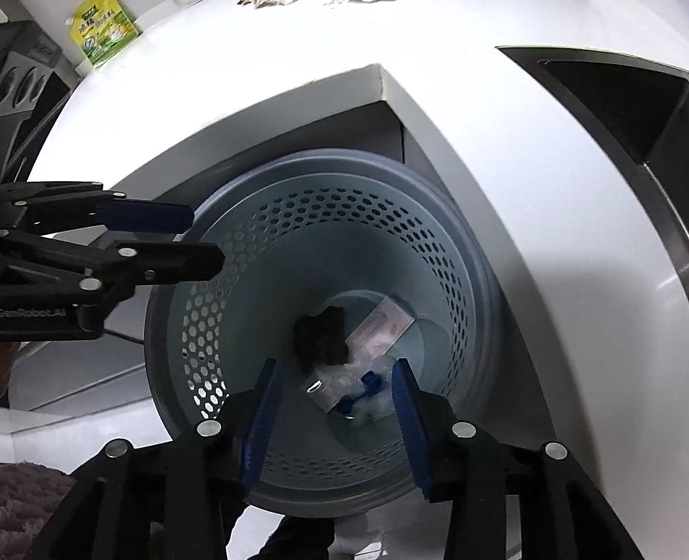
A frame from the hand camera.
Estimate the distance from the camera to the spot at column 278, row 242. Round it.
The depth is 13 inches.
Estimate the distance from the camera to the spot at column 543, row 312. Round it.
The depth is 4 inches.
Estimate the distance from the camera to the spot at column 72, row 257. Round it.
The depth is 3 inches.
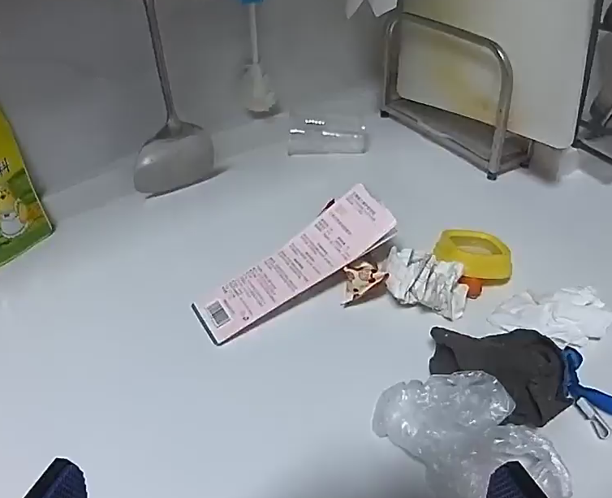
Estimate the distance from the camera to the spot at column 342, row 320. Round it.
The depth is 16 inches.
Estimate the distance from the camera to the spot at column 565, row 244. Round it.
The depth is 19 inches.
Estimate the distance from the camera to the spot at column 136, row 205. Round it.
The depth is 22 inches.
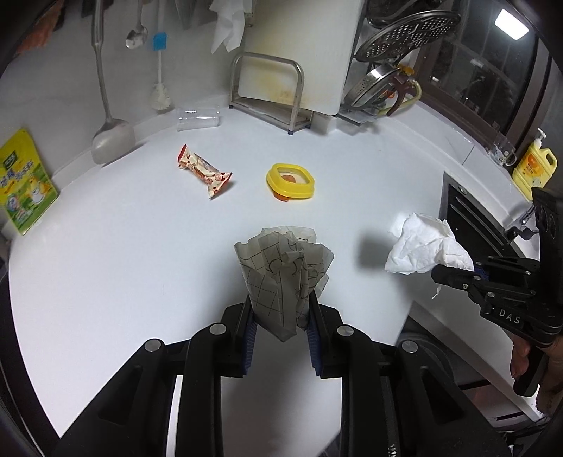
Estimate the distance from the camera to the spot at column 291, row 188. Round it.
The depth is 12 inches.
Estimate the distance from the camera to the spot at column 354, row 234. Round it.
The depth is 12 inches.
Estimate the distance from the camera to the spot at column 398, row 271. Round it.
The depth is 7 inches.
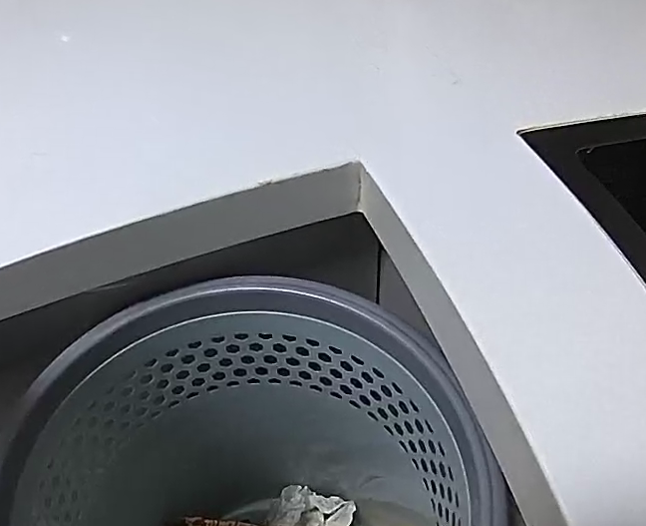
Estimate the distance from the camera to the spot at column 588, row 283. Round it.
The depth is 10 inches.
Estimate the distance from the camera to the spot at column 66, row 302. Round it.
The depth is 13 inches.
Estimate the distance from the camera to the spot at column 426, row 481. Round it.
The depth is 14 inches.
